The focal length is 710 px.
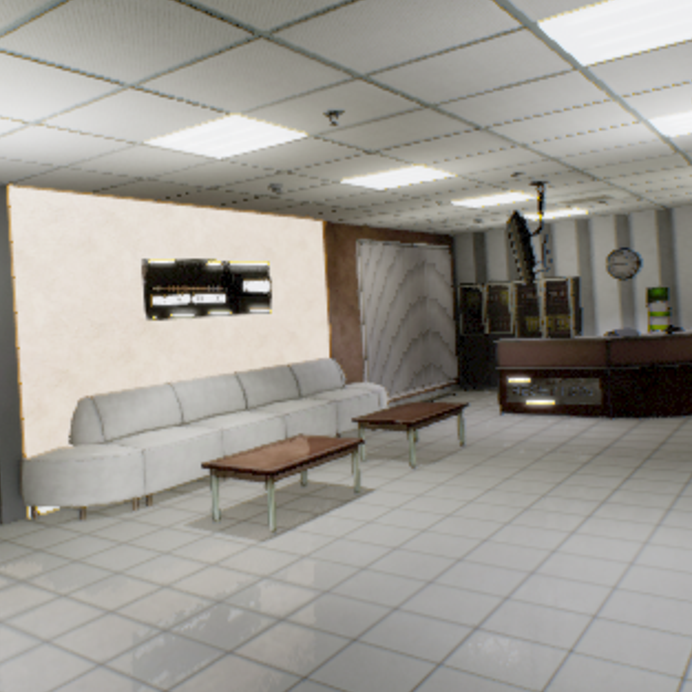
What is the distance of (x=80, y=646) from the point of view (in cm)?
398

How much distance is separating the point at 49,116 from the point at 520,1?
2.97 meters

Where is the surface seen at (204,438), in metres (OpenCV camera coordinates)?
(-1.58, 1.00, 7.59)

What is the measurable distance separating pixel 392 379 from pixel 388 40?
958 cm

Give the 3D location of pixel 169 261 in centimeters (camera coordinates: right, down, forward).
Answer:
(-218, -103, 832)

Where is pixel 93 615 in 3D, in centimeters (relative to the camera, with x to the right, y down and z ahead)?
(-163, 173, 440)

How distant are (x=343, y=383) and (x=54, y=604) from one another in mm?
7102

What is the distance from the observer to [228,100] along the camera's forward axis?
4.55 m

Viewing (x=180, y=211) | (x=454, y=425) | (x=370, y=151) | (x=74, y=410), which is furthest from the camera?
(x=454, y=425)

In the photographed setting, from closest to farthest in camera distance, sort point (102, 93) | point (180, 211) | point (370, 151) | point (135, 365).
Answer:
point (102, 93)
point (370, 151)
point (135, 365)
point (180, 211)

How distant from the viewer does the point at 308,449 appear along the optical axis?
22.6 feet

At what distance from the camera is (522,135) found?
6.58 meters

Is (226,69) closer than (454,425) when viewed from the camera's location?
Yes

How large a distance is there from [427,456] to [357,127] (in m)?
4.66

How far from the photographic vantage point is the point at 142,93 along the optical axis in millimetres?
4207

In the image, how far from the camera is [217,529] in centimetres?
619

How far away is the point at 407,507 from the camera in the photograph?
268 inches

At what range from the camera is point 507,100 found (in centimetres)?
534

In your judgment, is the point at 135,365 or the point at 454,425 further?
the point at 454,425

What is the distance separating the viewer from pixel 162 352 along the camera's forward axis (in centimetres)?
830

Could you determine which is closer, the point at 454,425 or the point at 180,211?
the point at 180,211

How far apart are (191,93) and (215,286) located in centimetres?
478

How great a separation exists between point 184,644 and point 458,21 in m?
3.70
